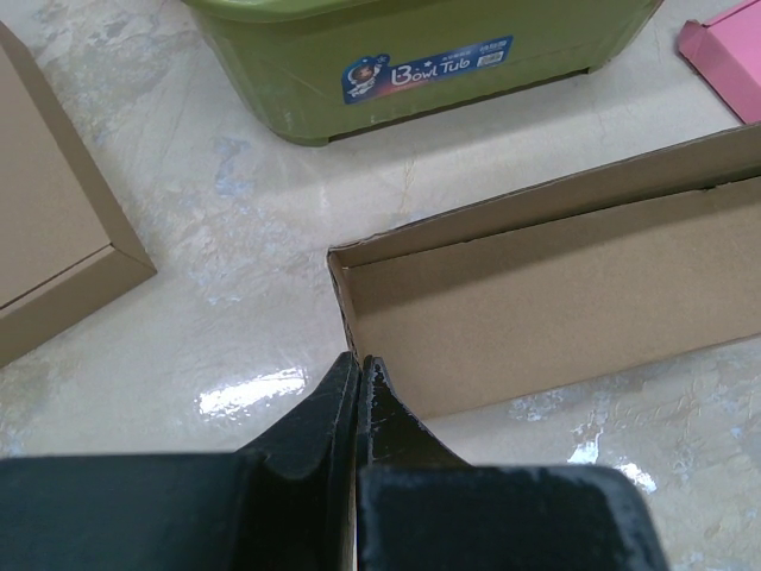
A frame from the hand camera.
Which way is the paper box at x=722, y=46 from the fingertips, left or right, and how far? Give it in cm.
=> 28.9 centimetres right
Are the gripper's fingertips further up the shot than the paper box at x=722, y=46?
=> no
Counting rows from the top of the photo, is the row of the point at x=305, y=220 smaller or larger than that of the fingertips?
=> smaller
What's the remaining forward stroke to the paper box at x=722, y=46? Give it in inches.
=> ~12.7 inches
